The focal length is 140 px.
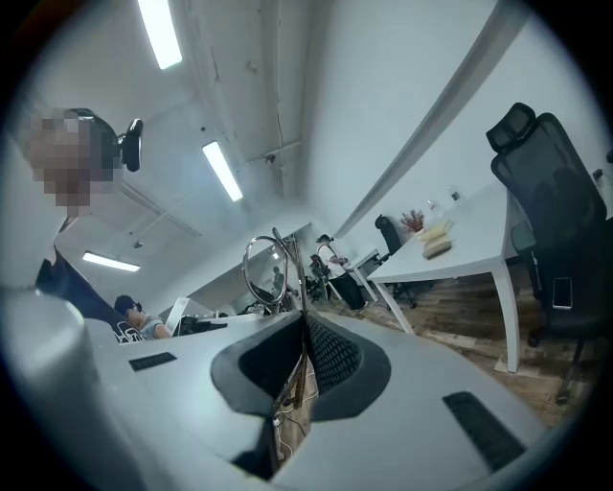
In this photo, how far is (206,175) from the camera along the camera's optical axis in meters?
2.082

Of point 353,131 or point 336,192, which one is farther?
point 336,192

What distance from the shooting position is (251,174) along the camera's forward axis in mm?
2556

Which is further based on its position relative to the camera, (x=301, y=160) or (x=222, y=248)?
(x=222, y=248)

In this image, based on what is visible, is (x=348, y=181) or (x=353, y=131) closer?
(x=353, y=131)

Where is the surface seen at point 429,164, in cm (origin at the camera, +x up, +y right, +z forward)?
(71.6, 113.1, 100.3)

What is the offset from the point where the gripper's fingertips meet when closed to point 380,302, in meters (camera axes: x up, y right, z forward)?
(-0.933, 1.216, 2.018)

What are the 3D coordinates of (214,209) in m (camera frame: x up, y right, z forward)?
(0.719, -2.036, 2.839)

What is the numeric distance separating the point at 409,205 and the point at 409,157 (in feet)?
1.782

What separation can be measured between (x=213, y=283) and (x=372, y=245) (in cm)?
369.3

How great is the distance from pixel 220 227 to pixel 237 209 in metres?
0.658

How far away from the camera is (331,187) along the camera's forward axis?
2.392m

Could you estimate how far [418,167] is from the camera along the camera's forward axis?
1.122 m

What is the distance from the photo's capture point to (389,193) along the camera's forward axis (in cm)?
161.8

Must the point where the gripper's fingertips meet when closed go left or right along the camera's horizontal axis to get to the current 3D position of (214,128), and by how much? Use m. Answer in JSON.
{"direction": "left", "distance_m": 1.298}

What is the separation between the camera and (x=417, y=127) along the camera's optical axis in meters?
0.812

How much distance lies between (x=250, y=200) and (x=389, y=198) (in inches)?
113.49

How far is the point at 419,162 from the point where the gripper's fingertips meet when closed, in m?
1.679

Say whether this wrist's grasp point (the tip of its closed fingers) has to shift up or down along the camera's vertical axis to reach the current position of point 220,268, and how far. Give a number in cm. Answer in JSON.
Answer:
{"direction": "down", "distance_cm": 55.2}

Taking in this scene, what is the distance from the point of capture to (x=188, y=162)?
170.2 centimetres

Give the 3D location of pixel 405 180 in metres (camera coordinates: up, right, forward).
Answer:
(0.668, 1.075, 1.331)

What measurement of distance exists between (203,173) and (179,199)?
713mm

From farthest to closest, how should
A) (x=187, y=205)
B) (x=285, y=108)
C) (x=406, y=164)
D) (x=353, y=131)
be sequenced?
(x=187, y=205), (x=285, y=108), (x=353, y=131), (x=406, y=164)

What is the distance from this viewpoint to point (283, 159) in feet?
8.289

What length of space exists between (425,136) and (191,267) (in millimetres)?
4701

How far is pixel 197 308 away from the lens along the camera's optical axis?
0.201 meters

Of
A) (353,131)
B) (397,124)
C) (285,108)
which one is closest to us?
(397,124)
